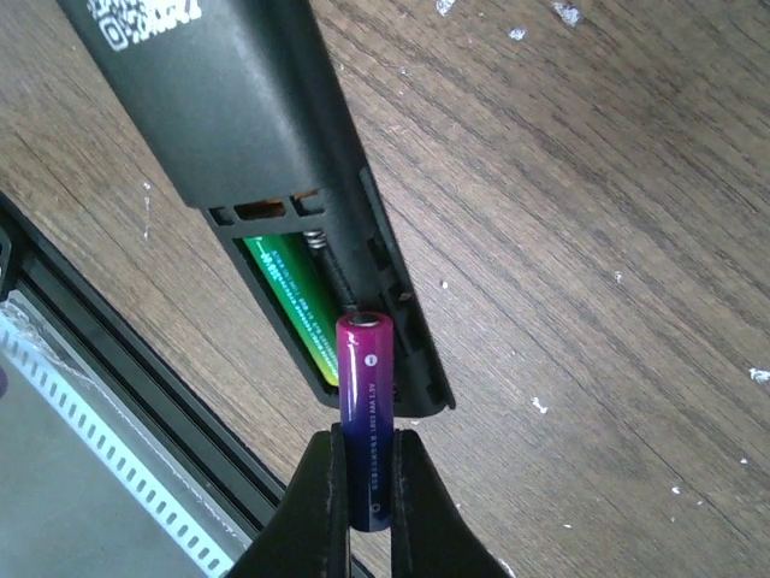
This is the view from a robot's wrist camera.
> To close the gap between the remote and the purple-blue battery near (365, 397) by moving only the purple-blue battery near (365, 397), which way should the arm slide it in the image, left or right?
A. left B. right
A
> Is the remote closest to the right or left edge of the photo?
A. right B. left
B
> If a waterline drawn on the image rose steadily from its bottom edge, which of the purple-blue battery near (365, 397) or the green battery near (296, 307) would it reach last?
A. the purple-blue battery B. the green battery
B
